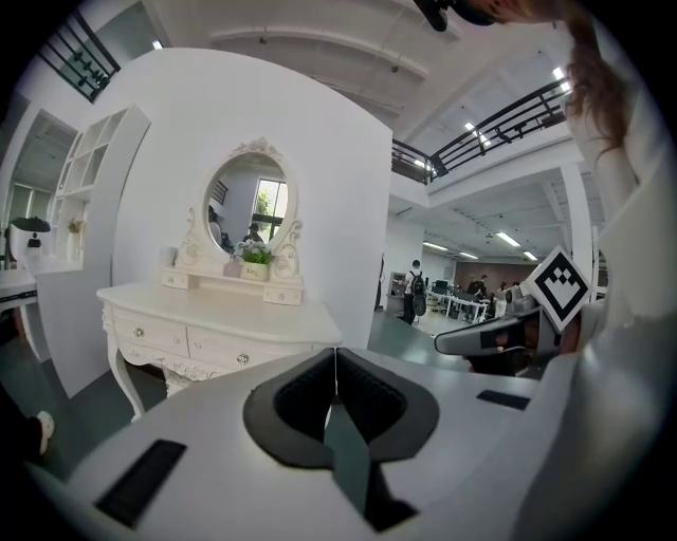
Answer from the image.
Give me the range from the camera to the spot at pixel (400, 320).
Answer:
Close to 329.1 cm.
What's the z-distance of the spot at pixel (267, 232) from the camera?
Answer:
Estimated at 78.3 cm.
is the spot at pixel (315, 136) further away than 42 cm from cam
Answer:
Yes
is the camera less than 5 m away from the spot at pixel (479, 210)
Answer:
Yes
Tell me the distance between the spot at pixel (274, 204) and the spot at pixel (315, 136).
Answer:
They're about 48.7 cm apart.
